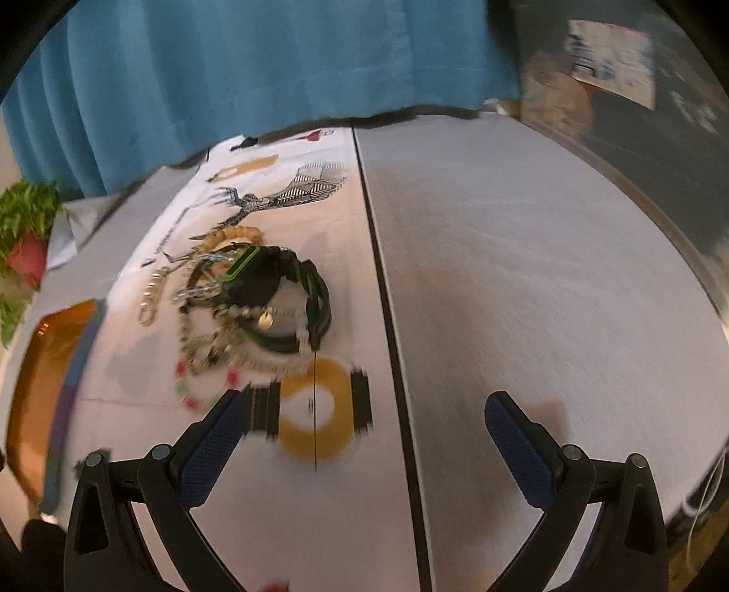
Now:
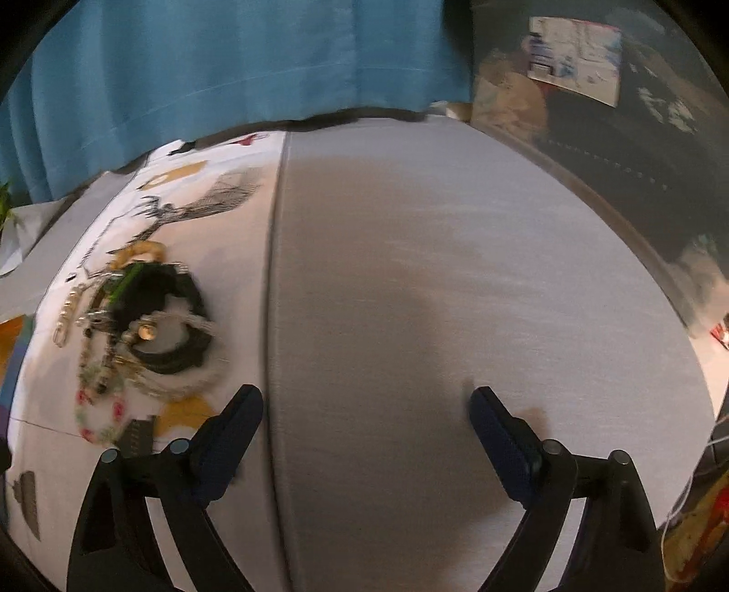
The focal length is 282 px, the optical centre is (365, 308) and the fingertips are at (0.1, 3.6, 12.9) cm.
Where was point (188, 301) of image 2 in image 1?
[309, 282]
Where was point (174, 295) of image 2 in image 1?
[286, 278]
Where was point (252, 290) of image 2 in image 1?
[365, 271]
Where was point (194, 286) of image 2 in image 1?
[313, 264]
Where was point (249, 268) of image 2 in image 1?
[358, 252]
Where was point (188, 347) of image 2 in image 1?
[310, 323]
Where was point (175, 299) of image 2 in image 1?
[288, 281]
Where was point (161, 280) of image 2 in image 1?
[274, 262]
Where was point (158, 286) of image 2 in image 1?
[271, 267]
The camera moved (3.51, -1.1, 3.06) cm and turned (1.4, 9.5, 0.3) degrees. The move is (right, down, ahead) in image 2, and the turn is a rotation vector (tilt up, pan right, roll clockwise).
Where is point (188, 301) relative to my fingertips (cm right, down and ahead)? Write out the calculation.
In image 1: (309, 282)
Lens distortion: too large to triangulate
Depth: about 13.8 cm
Right of the camera: about -10.1 cm
Down from the camera: about -0.4 cm
Offset = (right, down, depth) - fingertips = (-10.1, -0.4, 13.8) - (0.1, 3.6, 12.9) = (-10.2, -4.0, 0.9) cm
If I closed now, would that point be between the fingertips? no
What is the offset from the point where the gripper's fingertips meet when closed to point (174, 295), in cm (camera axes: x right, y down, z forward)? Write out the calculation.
In image 1: (286, 278)
Lens distortion: too large to triangulate
Depth: about 14.4 cm
Right of the camera: about -11.7 cm
Down from the camera: about -0.8 cm
Offset = (right, down, depth) - fingertips = (-11.7, -0.8, 14.4) - (0.1, 3.6, 12.9) = (-11.8, -4.4, 1.5) cm
If I closed now, would that point be between the fingertips? no
